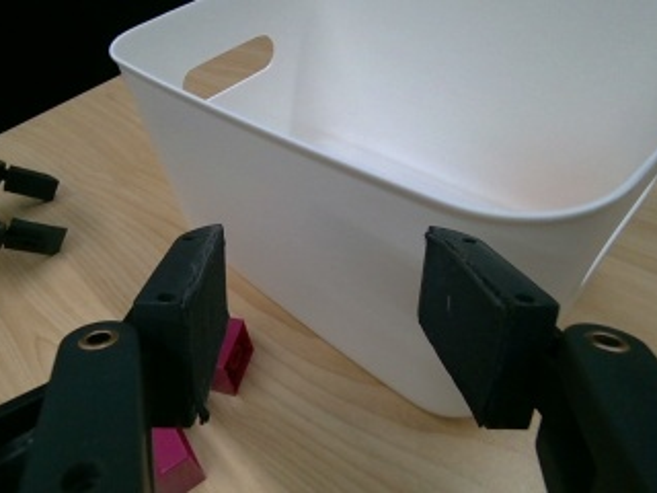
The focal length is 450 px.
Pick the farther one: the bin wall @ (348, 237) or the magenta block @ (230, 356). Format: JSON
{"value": "magenta block"}
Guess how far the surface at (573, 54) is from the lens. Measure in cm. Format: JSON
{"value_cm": 25}
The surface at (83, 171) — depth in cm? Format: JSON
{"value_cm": 42}
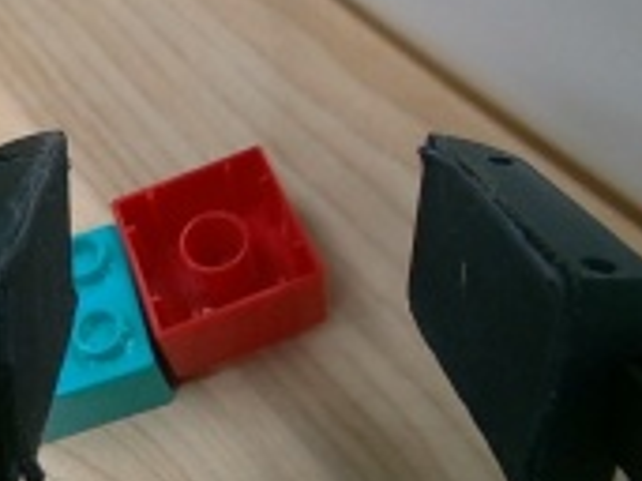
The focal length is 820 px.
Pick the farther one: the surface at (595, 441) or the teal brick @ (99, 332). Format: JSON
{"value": "teal brick @ (99, 332)"}
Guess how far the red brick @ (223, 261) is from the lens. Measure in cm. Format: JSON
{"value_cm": 16}
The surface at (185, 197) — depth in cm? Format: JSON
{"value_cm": 16}
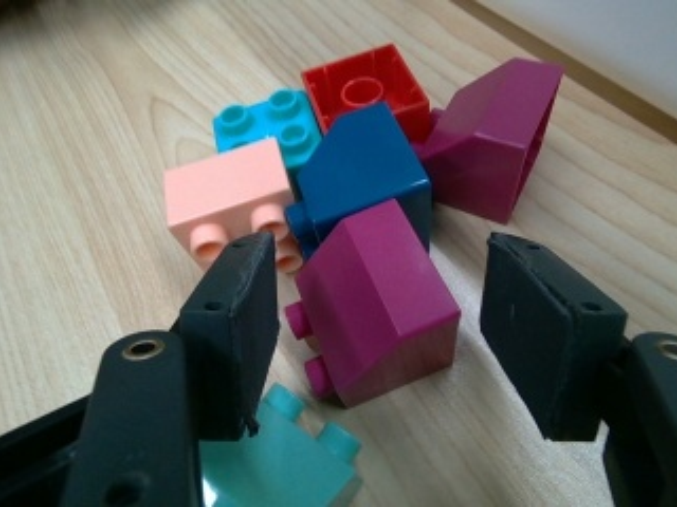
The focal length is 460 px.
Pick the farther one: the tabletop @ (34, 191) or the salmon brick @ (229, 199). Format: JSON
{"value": "tabletop"}
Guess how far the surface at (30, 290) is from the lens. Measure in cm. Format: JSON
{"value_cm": 15}
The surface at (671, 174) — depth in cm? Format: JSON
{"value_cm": 13}
